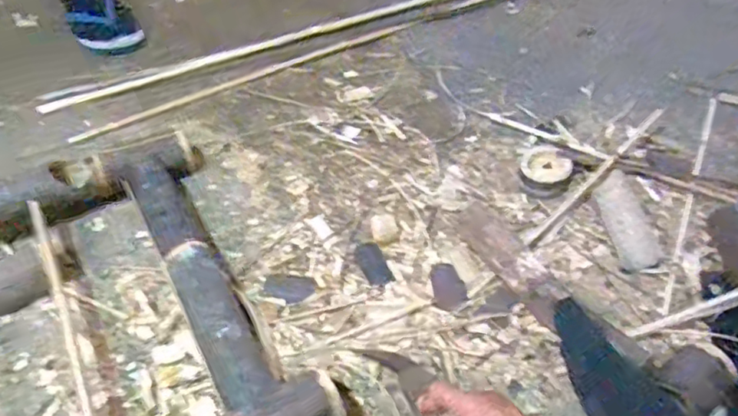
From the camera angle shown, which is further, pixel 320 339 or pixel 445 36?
pixel 445 36

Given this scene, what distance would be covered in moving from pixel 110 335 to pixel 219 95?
47.9 centimetres

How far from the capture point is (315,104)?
39.55 inches

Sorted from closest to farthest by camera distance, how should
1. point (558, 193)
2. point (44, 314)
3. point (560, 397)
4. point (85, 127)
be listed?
point (560, 397) < point (44, 314) < point (558, 193) < point (85, 127)

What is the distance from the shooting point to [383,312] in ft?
2.476

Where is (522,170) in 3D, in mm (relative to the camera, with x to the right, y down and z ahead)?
(223, -54, 869)

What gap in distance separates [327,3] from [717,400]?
0.993 metres

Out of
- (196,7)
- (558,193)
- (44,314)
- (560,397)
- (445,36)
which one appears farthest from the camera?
(196,7)

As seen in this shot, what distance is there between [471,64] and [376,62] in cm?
17.1

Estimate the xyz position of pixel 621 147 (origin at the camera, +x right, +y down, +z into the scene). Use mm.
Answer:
(390, -93, 919)

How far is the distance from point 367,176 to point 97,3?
665mm

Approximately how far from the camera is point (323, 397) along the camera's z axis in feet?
2.022

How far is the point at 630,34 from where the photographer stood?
100.4 centimetres

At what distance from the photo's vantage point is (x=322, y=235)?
2.745 ft

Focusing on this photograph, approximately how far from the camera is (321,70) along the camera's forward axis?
3.504 feet

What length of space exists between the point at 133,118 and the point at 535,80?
0.673 metres

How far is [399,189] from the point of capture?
87.1cm

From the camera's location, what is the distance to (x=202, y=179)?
0.877 m

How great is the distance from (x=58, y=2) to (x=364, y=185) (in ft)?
2.577

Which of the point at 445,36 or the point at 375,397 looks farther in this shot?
the point at 445,36

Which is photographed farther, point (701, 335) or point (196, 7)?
point (196, 7)

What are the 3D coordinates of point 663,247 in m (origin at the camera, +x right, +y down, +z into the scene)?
(0.388, 0.052, 0.783)

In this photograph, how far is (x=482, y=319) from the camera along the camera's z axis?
738 millimetres
